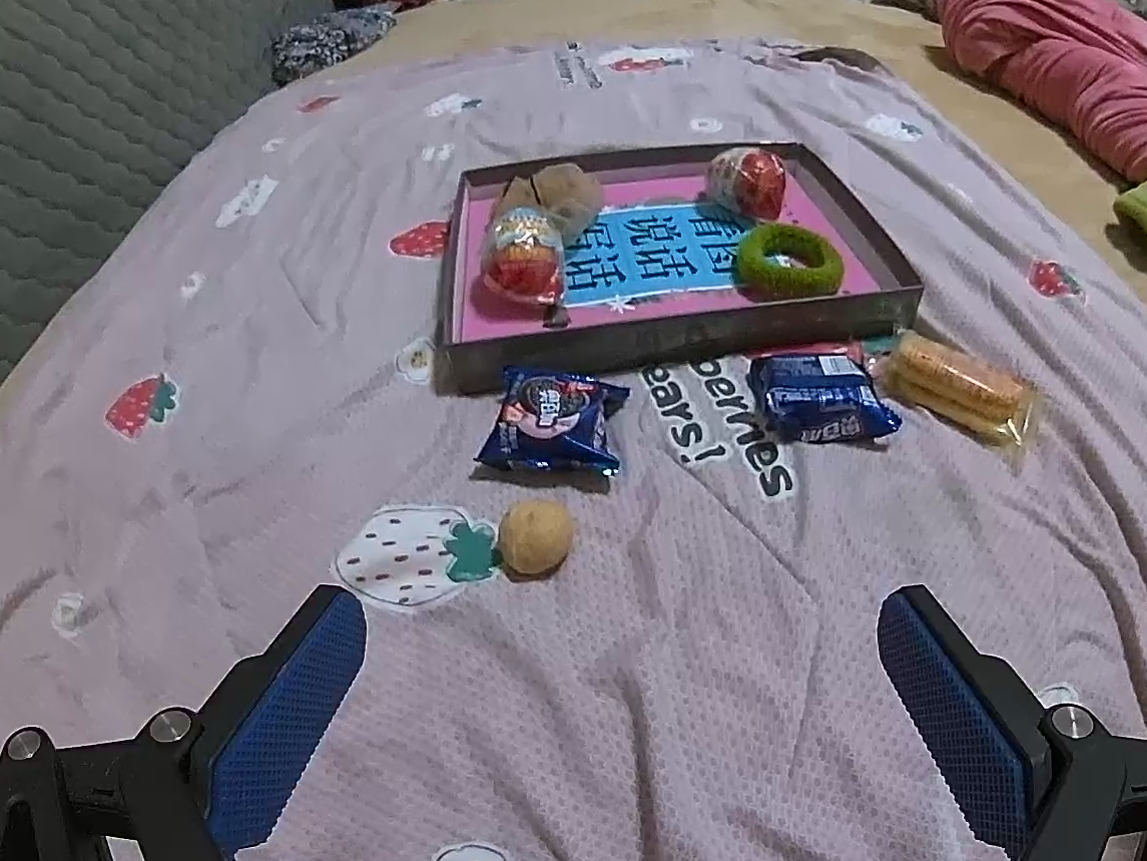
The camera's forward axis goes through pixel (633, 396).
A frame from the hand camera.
Prompt: Give three numbers, x, y, z, in inches: the position of the small blue wrapper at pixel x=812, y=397 relative to the camera, with axes x forward, y left, z up.
Response: (11.9, -3.7, 0.3)

